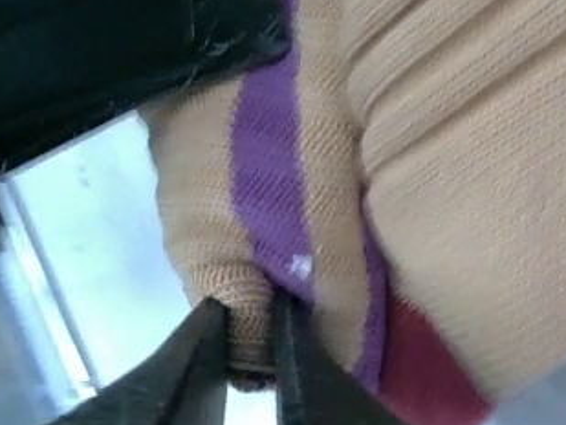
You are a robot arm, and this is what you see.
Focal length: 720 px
Between the spot at pixel column 407, row 306 and the spot at pixel column 68, row 308, the more distant from the lens is the spot at pixel column 68, row 308.
From the viewpoint of this photo, the spot at pixel column 453, row 281 is 129 millimetres away.
Relative to the camera, the spot at pixel column 187, row 35 sits at a depth of 134 millimetres.
The distance from the camera to the spot at pixel column 107, row 253 is 278 millimetres.
